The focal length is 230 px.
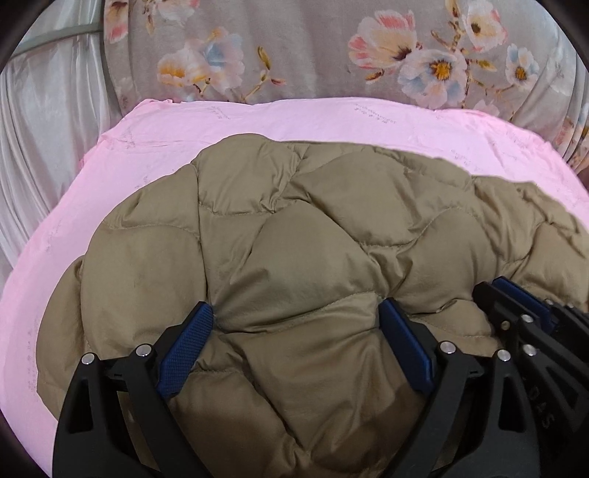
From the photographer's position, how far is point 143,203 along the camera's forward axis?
123mm

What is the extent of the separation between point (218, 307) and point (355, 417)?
0.266 ft

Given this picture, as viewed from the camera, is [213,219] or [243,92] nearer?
[213,219]

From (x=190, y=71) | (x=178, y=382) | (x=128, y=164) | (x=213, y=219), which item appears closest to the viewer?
(x=178, y=382)

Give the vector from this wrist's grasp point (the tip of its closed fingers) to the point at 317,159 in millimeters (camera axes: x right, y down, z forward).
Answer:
(17, -92, 25)

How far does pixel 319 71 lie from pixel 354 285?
575mm

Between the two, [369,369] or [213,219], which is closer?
[369,369]

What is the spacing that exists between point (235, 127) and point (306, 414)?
465 mm

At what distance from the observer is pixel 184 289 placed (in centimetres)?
10.9

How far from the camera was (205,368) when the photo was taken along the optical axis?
0.082 metres

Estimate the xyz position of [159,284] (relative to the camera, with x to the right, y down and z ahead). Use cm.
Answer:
(-7.1, 2.4, 10.3)

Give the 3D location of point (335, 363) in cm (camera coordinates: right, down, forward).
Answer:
(1.7, 4.9, 8.0)

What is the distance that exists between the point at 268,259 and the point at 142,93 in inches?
30.54

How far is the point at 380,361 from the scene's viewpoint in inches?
3.06

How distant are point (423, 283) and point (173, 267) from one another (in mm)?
133

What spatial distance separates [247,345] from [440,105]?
2.393 feet

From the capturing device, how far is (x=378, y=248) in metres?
0.110

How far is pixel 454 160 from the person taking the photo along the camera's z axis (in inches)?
11.53

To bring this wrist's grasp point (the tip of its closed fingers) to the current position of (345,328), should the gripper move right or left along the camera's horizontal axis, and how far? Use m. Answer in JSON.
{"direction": "right", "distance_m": 0.022}

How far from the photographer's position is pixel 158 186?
13.5 cm

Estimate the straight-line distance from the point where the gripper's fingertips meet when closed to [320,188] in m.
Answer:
0.068

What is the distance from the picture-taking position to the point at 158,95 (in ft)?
1.685

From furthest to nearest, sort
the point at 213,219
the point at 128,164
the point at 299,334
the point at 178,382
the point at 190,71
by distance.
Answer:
1. the point at 190,71
2. the point at 128,164
3. the point at 213,219
4. the point at 299,334
5. the point at 178,382

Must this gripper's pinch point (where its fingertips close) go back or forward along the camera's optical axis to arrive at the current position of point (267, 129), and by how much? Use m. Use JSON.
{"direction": "forward", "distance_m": 0.270}

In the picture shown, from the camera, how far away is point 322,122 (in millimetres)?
399

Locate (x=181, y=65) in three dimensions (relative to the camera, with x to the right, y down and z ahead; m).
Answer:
(-0.320, -0.493, 0.437)
